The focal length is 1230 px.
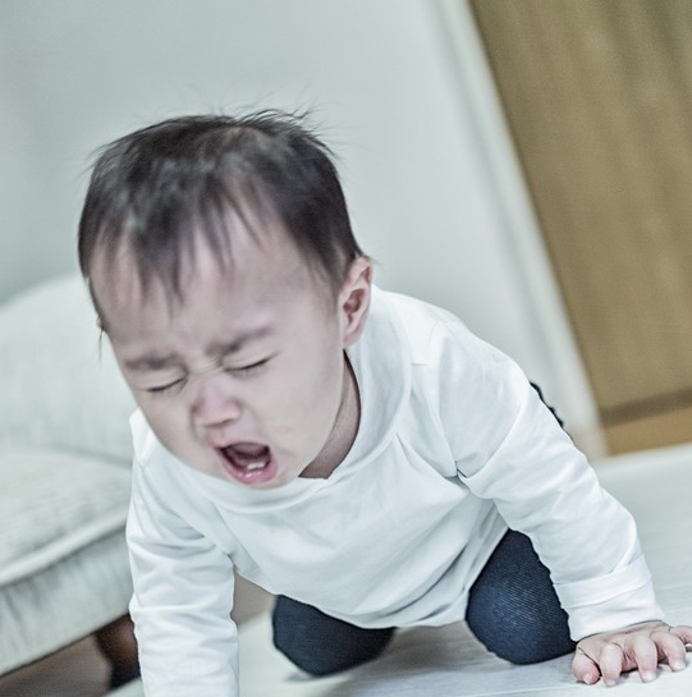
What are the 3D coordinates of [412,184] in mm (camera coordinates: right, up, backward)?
(122, 300, -2254)

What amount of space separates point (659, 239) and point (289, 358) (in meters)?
1.47

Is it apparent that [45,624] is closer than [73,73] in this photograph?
Yes

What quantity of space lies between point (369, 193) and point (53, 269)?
805mm

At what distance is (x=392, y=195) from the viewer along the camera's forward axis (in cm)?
228

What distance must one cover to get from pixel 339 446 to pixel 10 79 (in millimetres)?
2054

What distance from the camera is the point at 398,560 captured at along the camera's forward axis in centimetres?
99

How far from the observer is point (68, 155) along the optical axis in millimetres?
2674

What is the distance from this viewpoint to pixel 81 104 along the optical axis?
2635mm

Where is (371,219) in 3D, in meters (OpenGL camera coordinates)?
(0.05, 0.24, -2.30)

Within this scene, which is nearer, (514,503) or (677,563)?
(514,503)

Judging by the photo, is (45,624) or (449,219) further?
(449,219)

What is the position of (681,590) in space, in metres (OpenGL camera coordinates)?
(0.29, -0.21, -1.05)

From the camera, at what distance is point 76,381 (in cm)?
154

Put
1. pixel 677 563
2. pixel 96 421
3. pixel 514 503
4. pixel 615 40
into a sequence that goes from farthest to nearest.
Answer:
pixel 615 40
pixel 96 421
pixel 677 563
pixel 514 503

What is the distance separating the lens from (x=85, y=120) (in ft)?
8.66

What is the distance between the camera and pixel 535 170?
7.23ft

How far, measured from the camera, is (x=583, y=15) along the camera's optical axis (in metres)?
2.07

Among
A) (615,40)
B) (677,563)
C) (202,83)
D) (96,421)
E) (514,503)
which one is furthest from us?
(202,83)

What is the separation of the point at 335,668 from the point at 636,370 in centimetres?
118

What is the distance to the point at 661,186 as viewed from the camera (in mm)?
2080

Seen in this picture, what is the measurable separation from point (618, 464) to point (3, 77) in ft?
5.49

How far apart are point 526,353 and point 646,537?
0.97 metres
